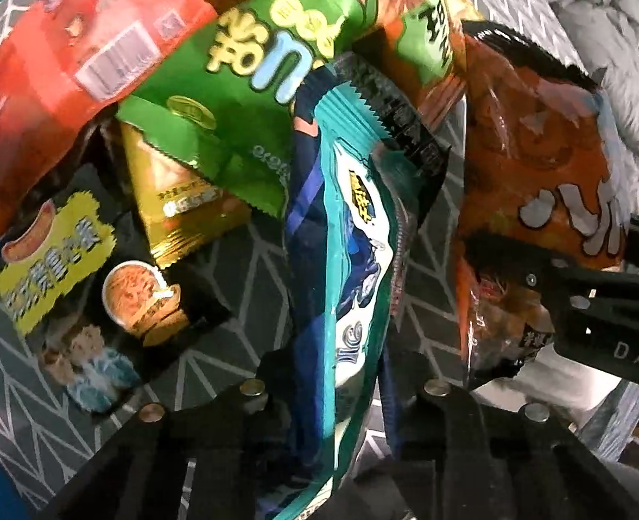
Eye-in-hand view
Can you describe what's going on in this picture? Several colourful snack packets in green, red, orange, gold and black are spread over a grey patterned cloth. In the middle, a long blue and teal packet sits between the black jaws of a gripper. Another black mechanical part reaches in from the right.
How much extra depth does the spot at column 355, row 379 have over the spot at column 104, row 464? About 0.038 m.
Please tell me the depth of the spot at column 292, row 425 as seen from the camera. About 0.079 m.
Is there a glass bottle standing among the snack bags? No, there is no glass bottle in view.
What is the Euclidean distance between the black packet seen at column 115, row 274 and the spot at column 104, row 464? About 0.080 m.
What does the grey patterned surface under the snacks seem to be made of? It seems to be made of fabric, with pale lines running across it.
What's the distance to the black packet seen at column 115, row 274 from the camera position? About 0.114 m.
